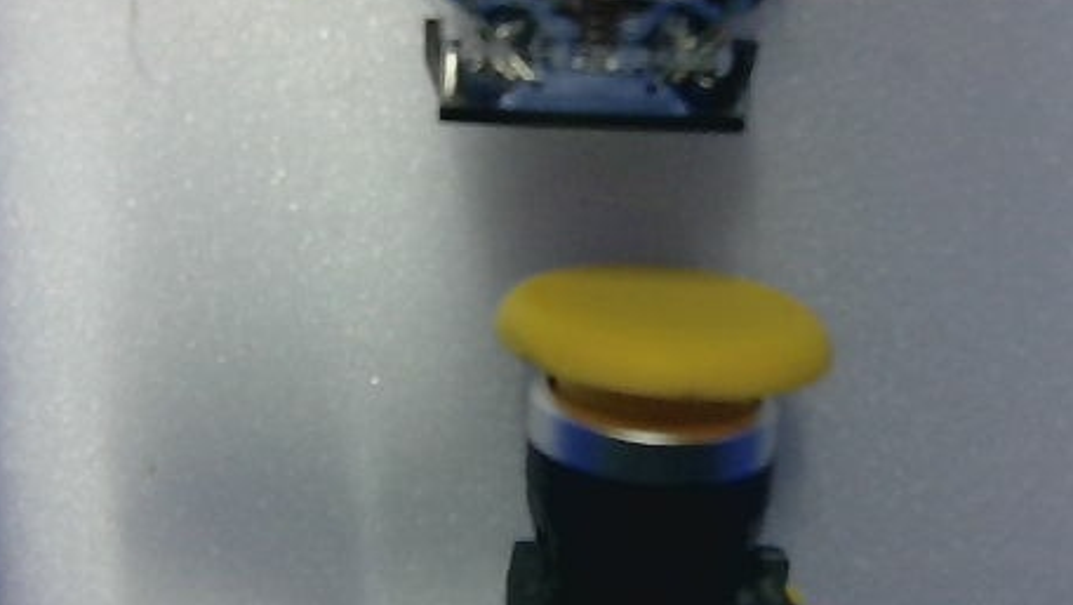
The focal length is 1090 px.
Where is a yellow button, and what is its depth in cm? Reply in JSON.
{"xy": [650, 333], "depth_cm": 12.4}
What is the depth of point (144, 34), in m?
0.14
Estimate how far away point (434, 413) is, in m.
0.15
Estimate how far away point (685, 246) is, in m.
0.15
